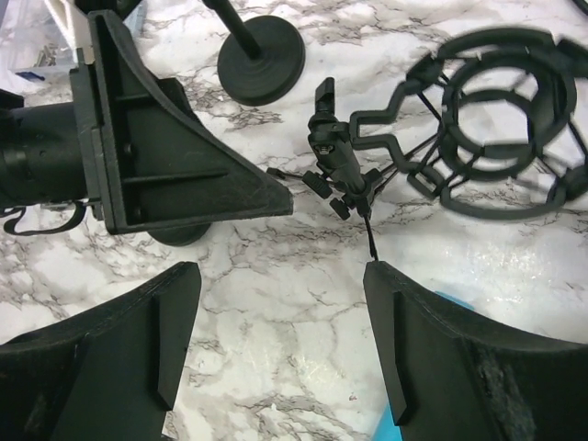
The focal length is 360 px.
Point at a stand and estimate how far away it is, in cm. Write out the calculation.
Location: (262, 55)
Opposite edges: (219, 55), (301, 39)
Span in the image = sqrt((301 - 219)^2 + (55 - 39)^2) = 84 px
True span ≈ 10.3 cm
Depth = focal length * true span / span in the image = 360 * 10.3 / 84 = 44.1 cm
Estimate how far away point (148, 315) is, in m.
0.10
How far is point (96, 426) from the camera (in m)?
0.07
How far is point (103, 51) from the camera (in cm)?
15.8
